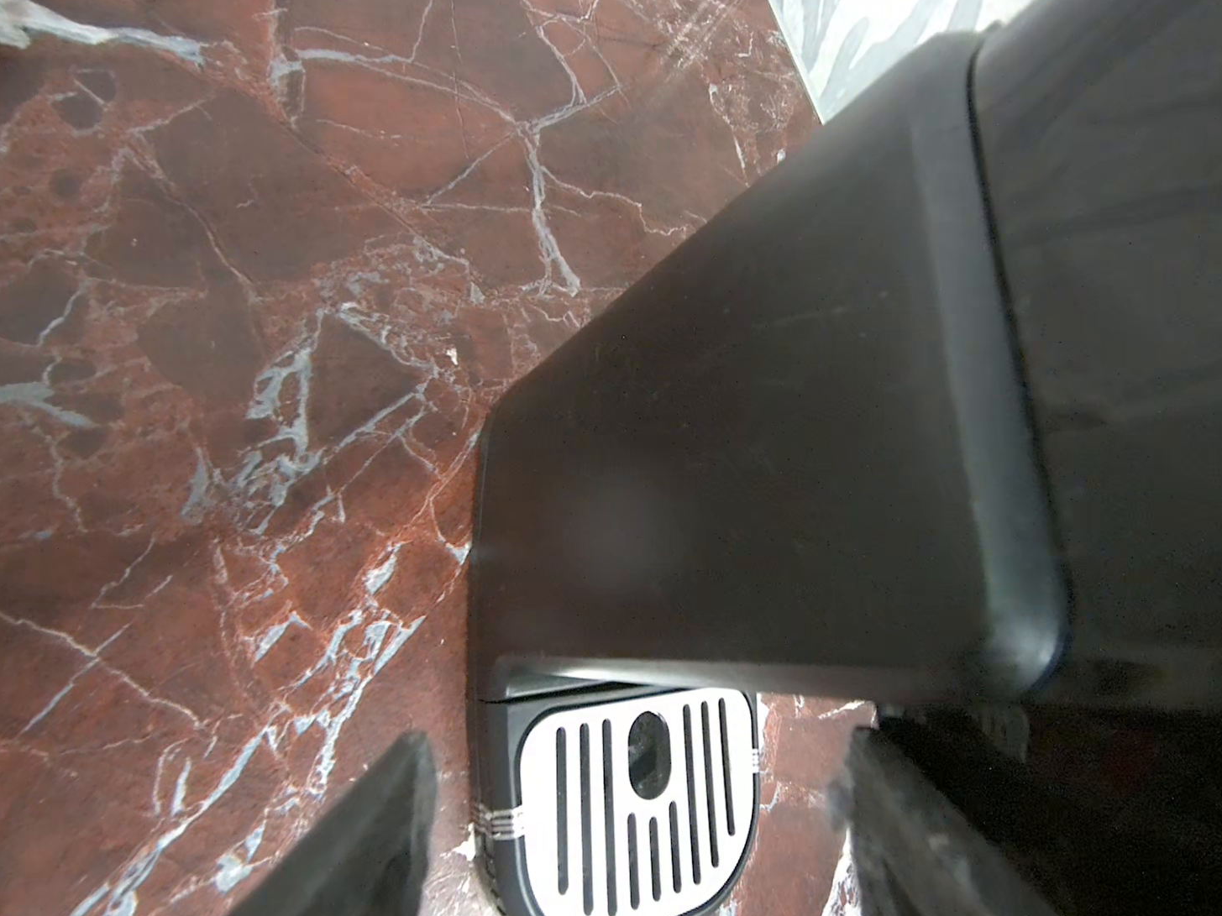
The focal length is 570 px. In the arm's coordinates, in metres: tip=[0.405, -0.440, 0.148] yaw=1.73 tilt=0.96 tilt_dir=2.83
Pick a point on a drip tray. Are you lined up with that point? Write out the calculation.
Drip tray: pixel (618, 842)
Where the gripper would land if lowered vertically: (436, 706)
Gap right in the picture ≈ 0.047 m
Gap up in the picture ≈ -0.035 m
Picture right, in the arm's axes = (cos(yaw), sin(yaw)) = (cos(1.73), sin(1.73)) = (-0.159, 0.987)
Picture up, in the arm's axes = (-sin(yaw), cos(yaw)) = (-0.987, -0.159)
Move = gap right × picture right + gap up × picture up = 0.047 × (-0.159, 0.987) + (-0.035) × (-0.987, -0.159) = (0.027, 0.052) m
Target = tip + move = (0.405, -0.440) + (0.027, 0.052) = (0.432, -0.388) m
Distance to move = √(0.027² + 0.052²) = 0.059 m
Lined up (within 0.02 m)? 0.059 ≥ 0.02, so no
